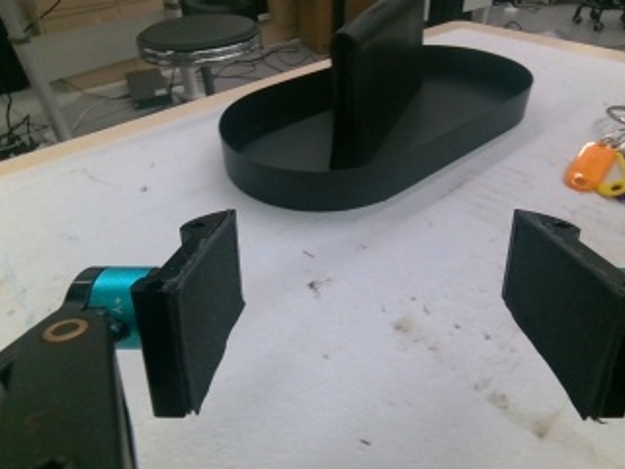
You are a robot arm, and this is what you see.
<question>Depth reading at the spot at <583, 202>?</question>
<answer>0.266 m.</answer>
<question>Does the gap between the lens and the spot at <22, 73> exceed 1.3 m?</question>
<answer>Yep.</answer>
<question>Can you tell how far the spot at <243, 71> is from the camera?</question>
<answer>2.340 m.</answer>
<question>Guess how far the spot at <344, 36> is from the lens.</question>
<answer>0.244 m.</answer>
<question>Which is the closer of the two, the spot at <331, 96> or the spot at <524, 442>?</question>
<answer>The spot at <524, 442>.</answer>
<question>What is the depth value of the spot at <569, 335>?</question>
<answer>0.080 m.</answer>
